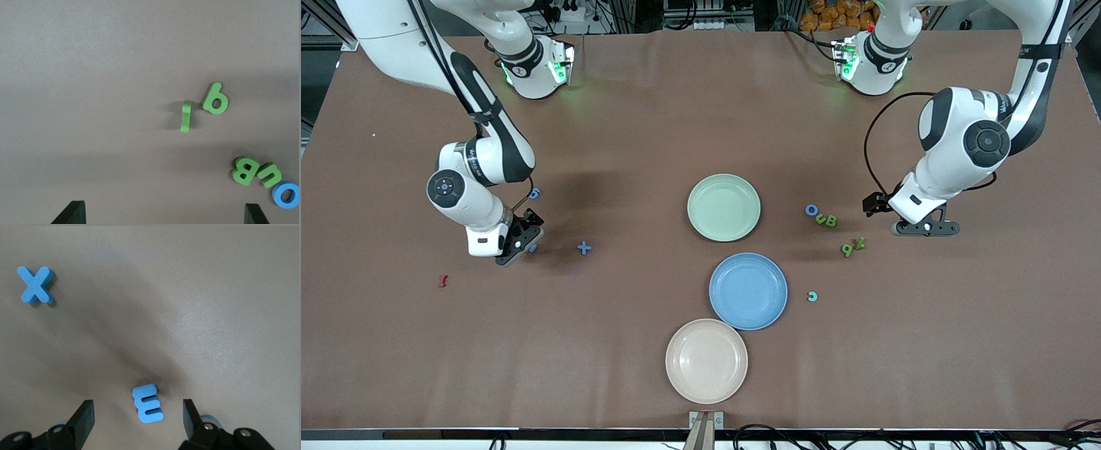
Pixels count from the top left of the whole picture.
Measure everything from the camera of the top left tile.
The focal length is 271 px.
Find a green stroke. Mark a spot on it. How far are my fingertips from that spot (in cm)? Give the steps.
Where the fingertips would meet: pixel (165, 216), depth ≈ 16.4 cm
Green stroke: pixel (186, 117), depth ≈ 28.8 cm
Forward = object depth - fingertip depth = 28.8 - 16.4 = 12.4 cm
Right of the fingertips ≈ 1.4 cm
Down from the fingertips ≈ -5.9 cm
Distance = √(forward² + right² + down²) = √(12.4² + 1.4² + (-5.9)²) = 13.8 cm
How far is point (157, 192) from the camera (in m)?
0.321
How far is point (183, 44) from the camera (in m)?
0.287
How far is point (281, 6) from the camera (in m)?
0.280
